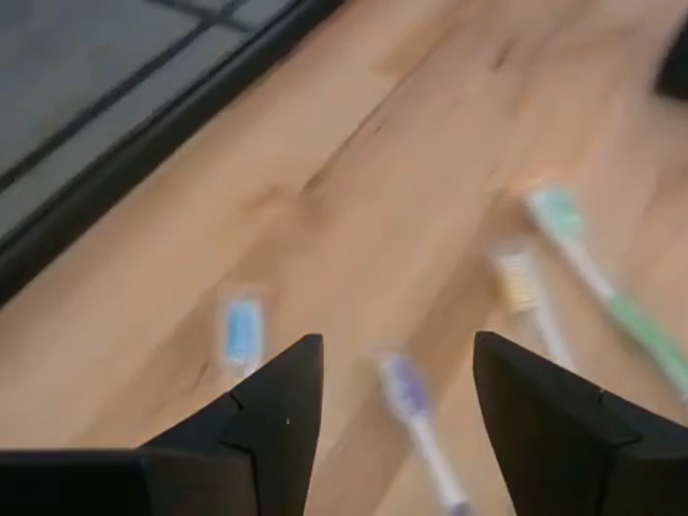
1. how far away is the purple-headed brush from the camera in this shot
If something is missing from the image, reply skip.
About 20 cm.
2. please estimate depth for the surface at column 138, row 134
30 cm or so.
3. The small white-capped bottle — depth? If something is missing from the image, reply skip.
skip
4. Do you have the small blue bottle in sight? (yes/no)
no
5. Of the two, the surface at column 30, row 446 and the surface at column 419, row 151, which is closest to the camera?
The surface at column 30, row 446 is the nearer one.
